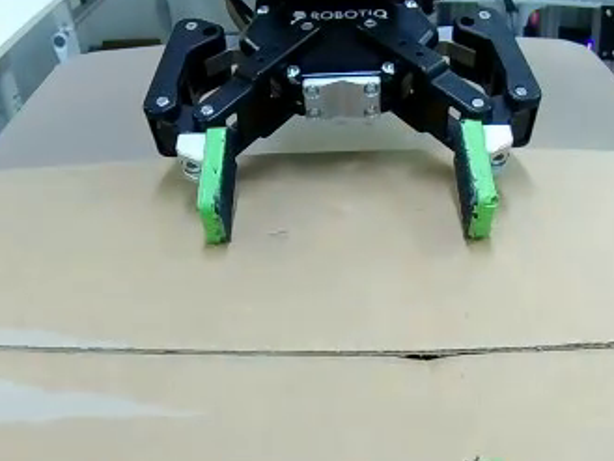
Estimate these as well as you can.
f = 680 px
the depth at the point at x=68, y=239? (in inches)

about 9.7in

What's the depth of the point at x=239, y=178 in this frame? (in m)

about 0.274m

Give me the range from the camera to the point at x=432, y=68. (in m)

about 0.248m

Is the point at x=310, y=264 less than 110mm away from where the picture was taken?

no

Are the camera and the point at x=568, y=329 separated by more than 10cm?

yes

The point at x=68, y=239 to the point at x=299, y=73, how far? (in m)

about 0.110m

